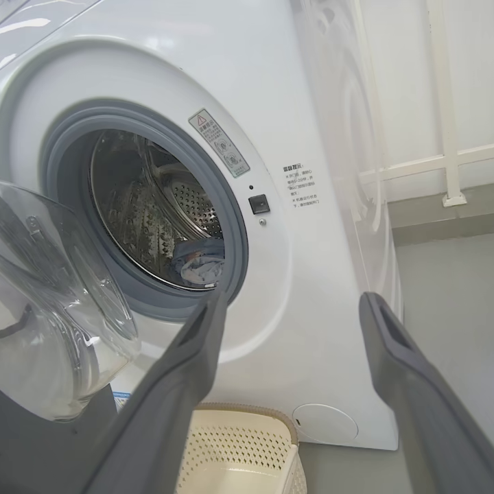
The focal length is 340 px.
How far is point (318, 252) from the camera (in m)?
0.397
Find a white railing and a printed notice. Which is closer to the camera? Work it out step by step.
White railing: pixel (452, 158), depth ≈ 113.7 cm
Printed notice: pixel (202, 121), depth ≈ 37.7 cm
Comparison: 37.7 < 113.7
Closer to the camera: printed notice
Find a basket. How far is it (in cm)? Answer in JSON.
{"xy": [242, 444], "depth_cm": 61.4}
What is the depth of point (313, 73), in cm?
32.1
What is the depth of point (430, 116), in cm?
112.3
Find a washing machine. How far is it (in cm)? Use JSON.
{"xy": [169, 112], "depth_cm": 38.4}
